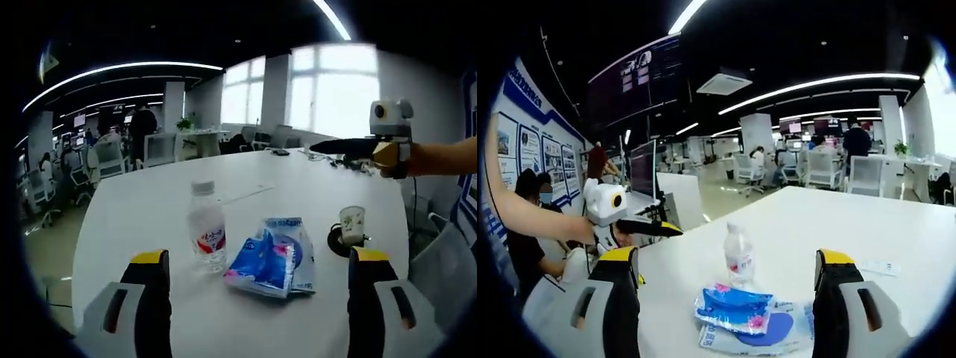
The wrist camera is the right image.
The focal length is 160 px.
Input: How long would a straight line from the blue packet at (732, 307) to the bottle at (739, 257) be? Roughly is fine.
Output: About 10cm
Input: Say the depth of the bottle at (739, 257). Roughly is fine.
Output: About 28cm
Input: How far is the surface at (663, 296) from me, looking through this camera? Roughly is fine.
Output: About 29cm
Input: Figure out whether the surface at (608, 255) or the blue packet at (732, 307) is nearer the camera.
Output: The surface at (608, 255)
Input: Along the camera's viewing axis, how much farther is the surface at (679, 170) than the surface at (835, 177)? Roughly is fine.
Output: About 325cm
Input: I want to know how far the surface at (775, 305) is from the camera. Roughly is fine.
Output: About 23cm
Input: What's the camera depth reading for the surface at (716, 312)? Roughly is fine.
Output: About 21cm
